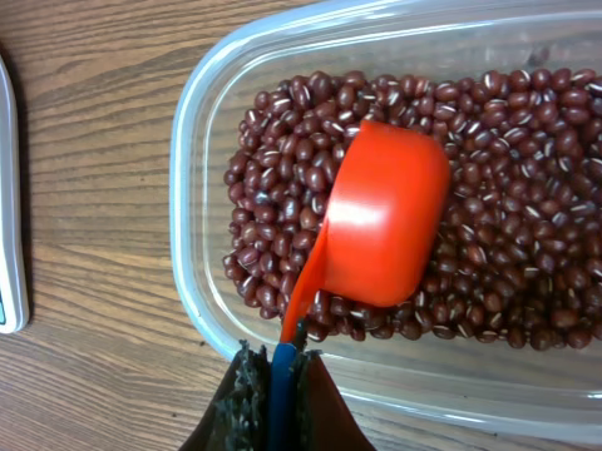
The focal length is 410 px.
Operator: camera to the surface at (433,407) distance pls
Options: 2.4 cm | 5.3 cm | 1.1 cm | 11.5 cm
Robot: 11.5 cm
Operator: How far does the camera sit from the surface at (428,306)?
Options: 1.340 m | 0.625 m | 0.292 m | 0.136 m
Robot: 0.136 m
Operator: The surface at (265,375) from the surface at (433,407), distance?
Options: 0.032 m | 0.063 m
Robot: 0.063 m
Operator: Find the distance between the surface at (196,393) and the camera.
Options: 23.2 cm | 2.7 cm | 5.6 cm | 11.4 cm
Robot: 23.2 cm
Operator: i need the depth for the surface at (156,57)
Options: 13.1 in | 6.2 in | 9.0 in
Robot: 9.0 in
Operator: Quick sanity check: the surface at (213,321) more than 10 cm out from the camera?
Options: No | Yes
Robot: Yes
